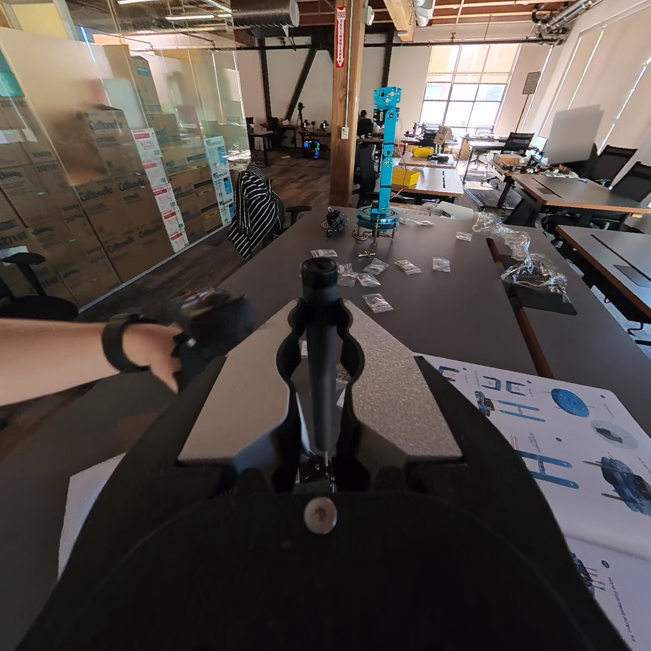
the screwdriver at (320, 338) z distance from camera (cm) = 14.6
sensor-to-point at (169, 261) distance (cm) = 297.2
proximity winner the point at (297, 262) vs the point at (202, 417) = point at (202, 417)
